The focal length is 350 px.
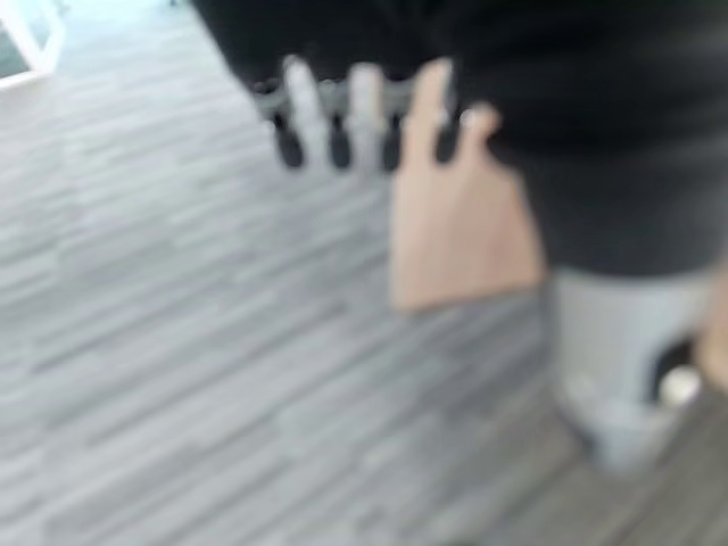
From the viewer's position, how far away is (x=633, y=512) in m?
0.425

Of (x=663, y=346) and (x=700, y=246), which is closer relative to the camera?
(x=700, y=246)

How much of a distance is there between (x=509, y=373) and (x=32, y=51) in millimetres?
2117

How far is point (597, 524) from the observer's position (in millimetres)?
420

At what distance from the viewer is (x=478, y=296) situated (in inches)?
24.19

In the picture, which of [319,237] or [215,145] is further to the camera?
[215,145]

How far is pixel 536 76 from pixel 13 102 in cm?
183.5

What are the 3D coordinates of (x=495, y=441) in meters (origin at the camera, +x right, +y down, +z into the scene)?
(0.166, 0.200, 0.479)

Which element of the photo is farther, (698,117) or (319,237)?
(319,237)

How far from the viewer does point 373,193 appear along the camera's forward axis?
0.793 m

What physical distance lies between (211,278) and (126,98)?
91.7 centimetres

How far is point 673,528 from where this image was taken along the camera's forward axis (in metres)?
0.413

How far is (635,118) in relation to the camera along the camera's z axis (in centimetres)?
6.4

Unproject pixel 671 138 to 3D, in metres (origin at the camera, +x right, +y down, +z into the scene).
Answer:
(0.058, -0.030, 0.068)

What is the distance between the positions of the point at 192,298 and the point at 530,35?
2.238 ft

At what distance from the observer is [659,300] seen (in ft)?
0.442

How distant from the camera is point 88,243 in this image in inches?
30.15

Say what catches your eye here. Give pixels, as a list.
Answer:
- tan wooden panel (454, 229)
